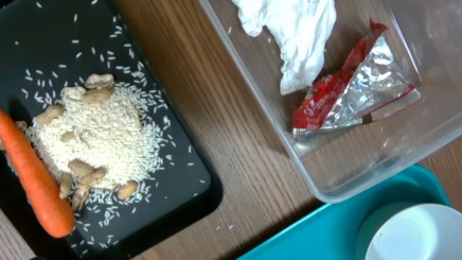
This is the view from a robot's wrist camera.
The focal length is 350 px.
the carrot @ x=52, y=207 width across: 0.9 inches
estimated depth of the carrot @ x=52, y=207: 12.7 inches
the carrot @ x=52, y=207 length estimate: 5.0 inches
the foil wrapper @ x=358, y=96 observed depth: 12.3 inches
